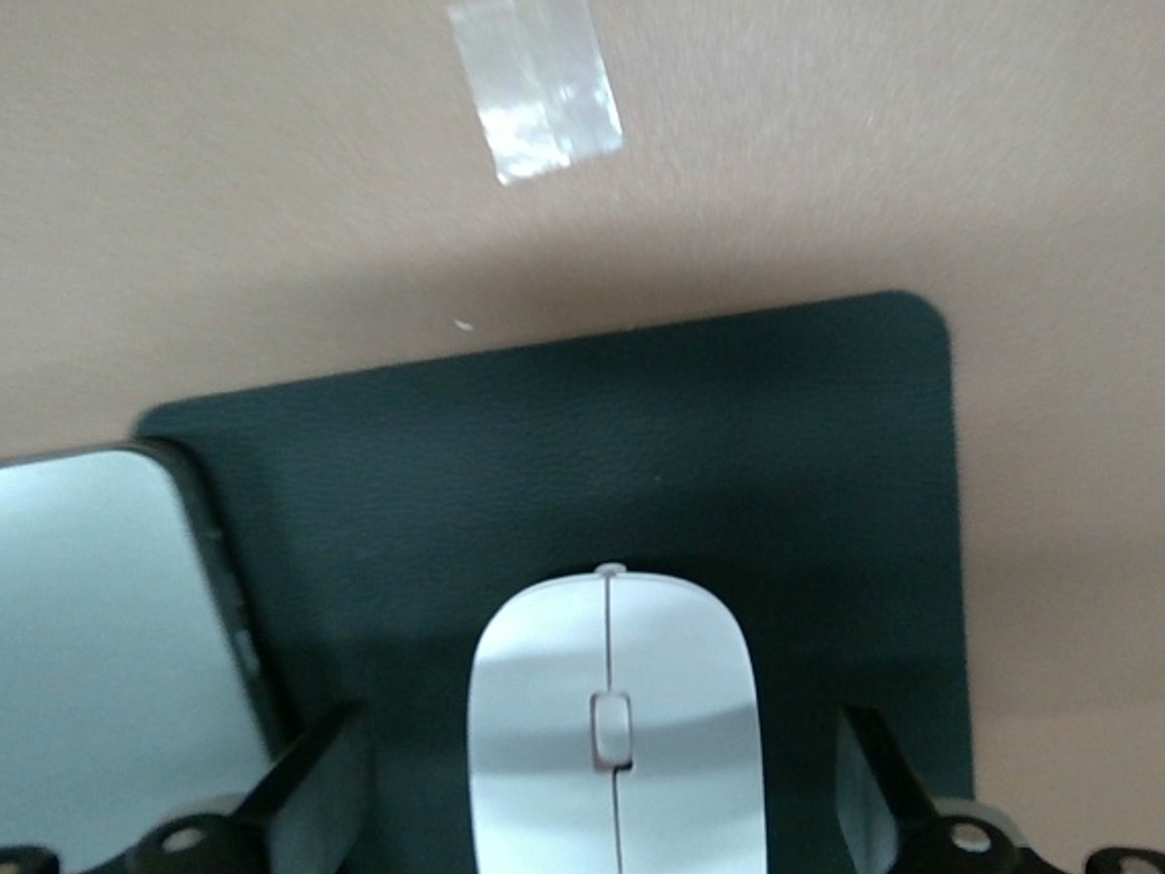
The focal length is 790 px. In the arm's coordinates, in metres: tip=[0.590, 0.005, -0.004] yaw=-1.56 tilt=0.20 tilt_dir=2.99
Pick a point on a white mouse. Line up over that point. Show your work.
White mouse: at (617, 761)
Going straight down, the gripper lands at: (607, 723)
Gap right in the image ≈ 0.004 m
Gap up in the image ≈ 0.002 m
Image right, in the arm's axes = (cos(yaw), sin(yaw)) = (cos(-1.56), sin(-1.56)) = (0.011, -1.000)
Image up, in the arm's axes = (-sin(yaw), cos(yaw)) = (1.000, 0.011)
Move = gap right × image right + gap up × image up = 0.004 × (0.011, -1.000) + 0.002 × (1.000, 0.011) = (0.002, -0.004) m
Goal = tip + move = (0.590, 0.005) + (0.002, -0.004) = (0.592, 0.001) m
Distance to move = √(0.002² + (-0.004)²) = 0.004 m
Already lined up (within 0.02 m)? 0.004 < 0.02, so yes
